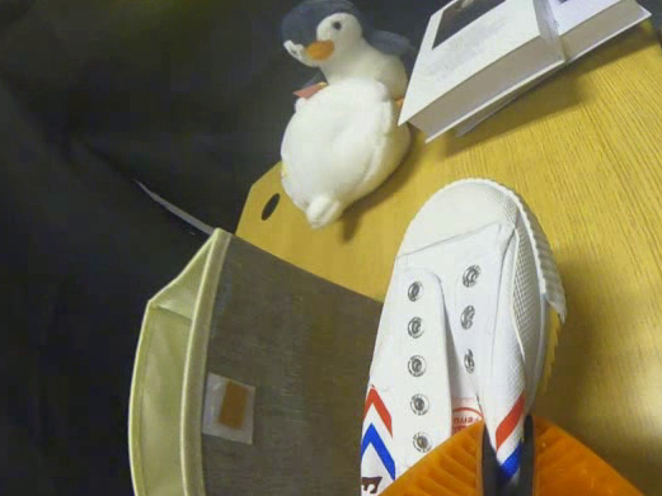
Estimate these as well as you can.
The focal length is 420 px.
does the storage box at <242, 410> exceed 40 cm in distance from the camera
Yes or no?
no
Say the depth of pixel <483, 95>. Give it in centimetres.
32.1 cm
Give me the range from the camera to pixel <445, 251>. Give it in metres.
0.166 m
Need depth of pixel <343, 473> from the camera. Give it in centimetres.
24.2 cm
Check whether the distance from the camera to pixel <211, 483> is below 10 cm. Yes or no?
no
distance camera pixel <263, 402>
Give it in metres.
0.237 m
